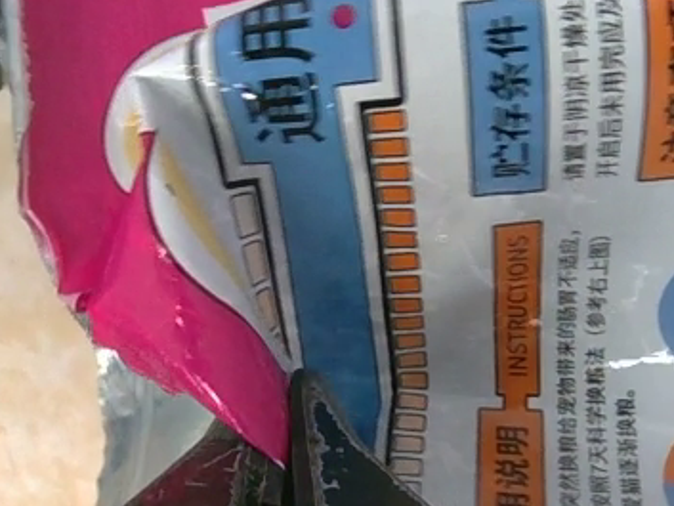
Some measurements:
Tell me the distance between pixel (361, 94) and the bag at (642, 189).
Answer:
4.4 cm
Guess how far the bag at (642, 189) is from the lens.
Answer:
12.4 cm
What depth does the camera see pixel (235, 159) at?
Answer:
12.3 cm
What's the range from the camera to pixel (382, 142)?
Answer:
12.4 cm
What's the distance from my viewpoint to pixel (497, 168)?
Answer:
12.4 cm
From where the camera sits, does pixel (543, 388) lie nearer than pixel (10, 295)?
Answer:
Yes
